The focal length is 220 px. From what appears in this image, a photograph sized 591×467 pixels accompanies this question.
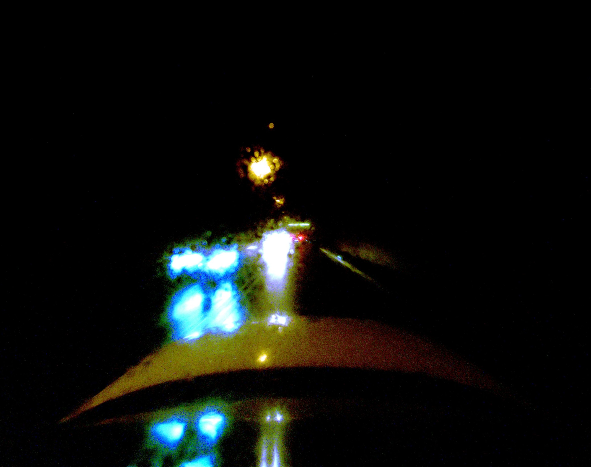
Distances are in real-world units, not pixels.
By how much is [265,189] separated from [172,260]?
28.0 ft

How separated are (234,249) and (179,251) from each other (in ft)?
14.5

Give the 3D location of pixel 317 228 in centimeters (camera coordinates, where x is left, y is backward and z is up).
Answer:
(-606, -7711, 132)

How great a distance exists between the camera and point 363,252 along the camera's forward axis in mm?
12218

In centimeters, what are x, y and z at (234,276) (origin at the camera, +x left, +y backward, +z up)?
(287, -980, -193)

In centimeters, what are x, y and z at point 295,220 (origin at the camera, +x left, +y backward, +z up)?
(139, -7706, 413)

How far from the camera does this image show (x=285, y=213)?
7672 cm

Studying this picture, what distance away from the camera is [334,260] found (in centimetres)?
1227

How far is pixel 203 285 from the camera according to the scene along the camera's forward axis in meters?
9.32

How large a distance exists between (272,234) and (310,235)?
42.6 metres

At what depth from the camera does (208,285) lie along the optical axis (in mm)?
9493

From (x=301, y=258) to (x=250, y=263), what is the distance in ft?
221

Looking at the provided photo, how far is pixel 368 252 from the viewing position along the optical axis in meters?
11.2

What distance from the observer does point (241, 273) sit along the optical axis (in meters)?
9.94

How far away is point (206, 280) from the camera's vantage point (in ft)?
31.2

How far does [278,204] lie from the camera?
80.2ft
